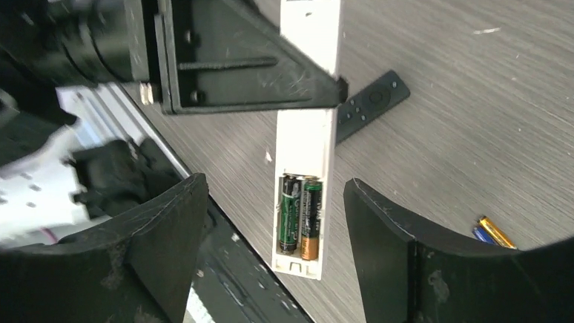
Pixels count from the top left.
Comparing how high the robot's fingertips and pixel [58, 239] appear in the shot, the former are higher.
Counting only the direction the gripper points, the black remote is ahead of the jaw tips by 7.9 in.
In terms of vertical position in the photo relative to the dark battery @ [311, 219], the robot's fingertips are further up.
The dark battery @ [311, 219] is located 1.5 in from the end effector's fingertips.
